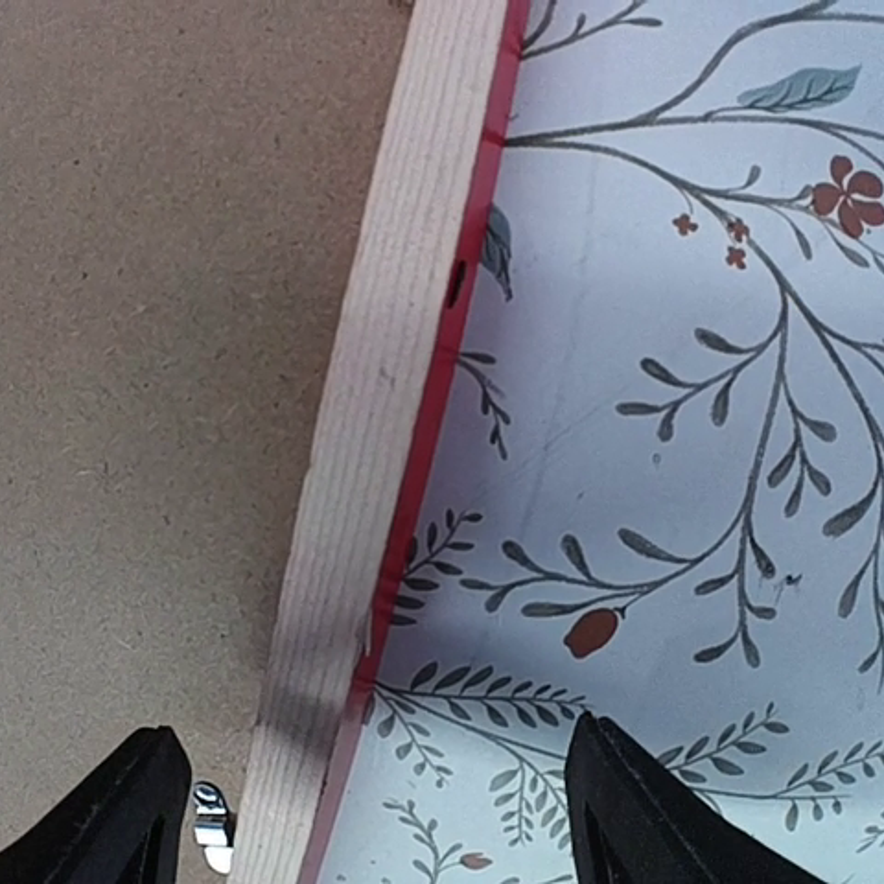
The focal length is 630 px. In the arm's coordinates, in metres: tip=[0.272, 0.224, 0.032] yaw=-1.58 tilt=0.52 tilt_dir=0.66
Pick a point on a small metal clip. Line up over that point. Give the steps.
Small metal clip: pixel (216, 820)
Going straight down, the gripper lands at: (414, 697)
Error right in the picture ≈ -0.044 m
Error up in the picture ≈ -0.036 m
Picture right, in the arm's axes = (cos(yaw), sin(yaw)) = (cos(-1.58), sin(-1.58)) = (-0.009, -1.000)
Picture up, in the arm's axes = (-sin(yaw), cos(yaw)) = (1.000, -0.009)
Move = error right · picture right + error up · picture up = -0.044 · (-0.009, -1.000) + (-0.036) · (1.000, -0.009) = (-0.036, 0.044) m
New position = tip + move = (0.272, 0.224) + (-0.036, 0.044) = (0.236, 0.268) m
Length of the move = √((-0.036)² + 0.044²) = 0.057 m
Lined up already (within 0.02 m)? 0.057 ≥ 0.02, so no
